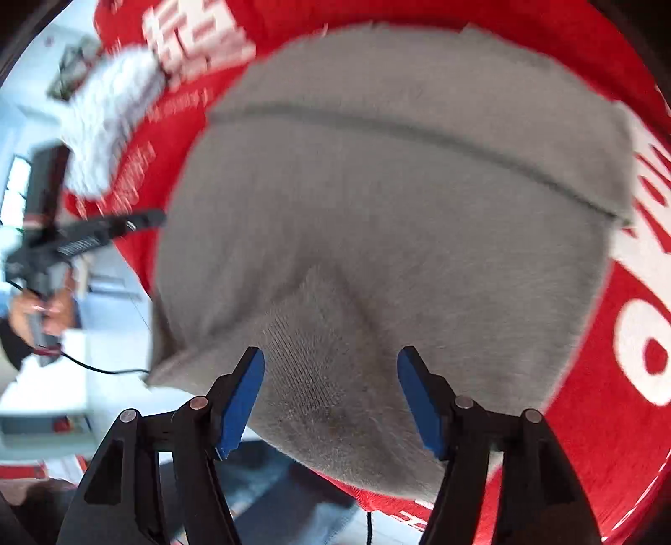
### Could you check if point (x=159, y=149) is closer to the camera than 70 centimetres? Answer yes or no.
yes

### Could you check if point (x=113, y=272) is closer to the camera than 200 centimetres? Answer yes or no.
yes

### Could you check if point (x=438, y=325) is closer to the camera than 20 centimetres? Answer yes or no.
yes

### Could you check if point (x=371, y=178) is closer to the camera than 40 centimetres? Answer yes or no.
yes

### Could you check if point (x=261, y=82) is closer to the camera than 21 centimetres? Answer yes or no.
no

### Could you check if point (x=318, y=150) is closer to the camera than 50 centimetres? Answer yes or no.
yes

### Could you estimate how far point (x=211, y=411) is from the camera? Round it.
7 centimetres from the camera.

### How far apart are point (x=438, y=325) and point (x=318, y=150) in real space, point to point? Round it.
18 centimetres or so.

